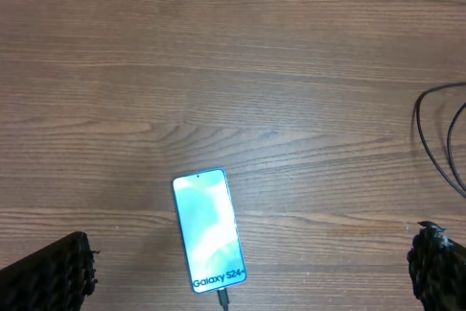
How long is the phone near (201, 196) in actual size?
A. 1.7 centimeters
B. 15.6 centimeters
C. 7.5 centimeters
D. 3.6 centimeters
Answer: B.
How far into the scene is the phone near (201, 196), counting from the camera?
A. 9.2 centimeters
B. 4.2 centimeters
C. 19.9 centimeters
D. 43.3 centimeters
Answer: D.
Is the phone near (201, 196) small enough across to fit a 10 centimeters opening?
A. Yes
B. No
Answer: A.
